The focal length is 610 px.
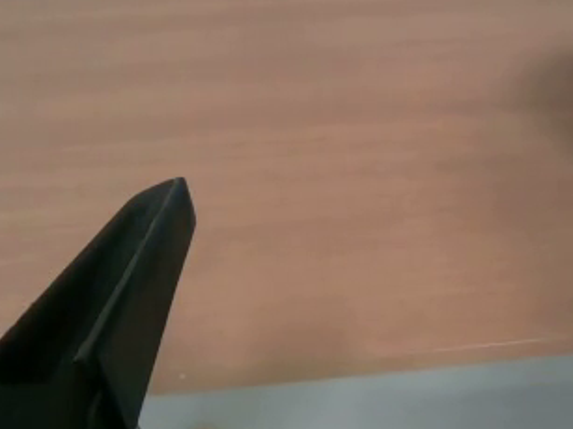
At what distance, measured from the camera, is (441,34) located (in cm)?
62.4

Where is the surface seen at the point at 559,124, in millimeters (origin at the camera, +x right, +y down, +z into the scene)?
(230, -77, 480)

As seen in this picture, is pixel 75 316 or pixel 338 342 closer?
pixel 75 316

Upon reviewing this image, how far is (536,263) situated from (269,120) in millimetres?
261

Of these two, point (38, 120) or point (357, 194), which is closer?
point (357, 194)

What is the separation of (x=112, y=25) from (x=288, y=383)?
521mm

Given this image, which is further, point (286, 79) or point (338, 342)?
point (286, 79)

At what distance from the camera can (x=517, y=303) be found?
34.9 centimetres

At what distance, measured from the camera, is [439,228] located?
0.405 m

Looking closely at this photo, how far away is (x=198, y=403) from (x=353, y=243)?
140 millimetres

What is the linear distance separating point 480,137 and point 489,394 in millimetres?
213

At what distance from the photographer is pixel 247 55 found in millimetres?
623

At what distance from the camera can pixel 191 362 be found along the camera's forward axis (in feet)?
1.141

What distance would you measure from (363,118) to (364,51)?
125 millimetres

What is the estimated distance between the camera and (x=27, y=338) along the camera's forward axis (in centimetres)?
8.9

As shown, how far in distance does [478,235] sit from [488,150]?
4.00 inches

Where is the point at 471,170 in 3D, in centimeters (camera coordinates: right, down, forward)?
(14.2, -3.4, 44.7)

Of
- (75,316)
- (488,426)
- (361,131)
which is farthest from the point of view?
(361,131)

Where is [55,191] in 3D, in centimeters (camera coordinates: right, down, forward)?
(-17.3, -1.7, 48.5)

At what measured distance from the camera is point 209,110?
1.796 ft

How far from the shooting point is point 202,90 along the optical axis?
576 millimetres

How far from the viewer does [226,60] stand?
616mm

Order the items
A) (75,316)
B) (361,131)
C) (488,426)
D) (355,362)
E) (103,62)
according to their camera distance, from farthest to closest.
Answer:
(103,62)
(361,131)
(488,426)
(355,362)
(75,316)
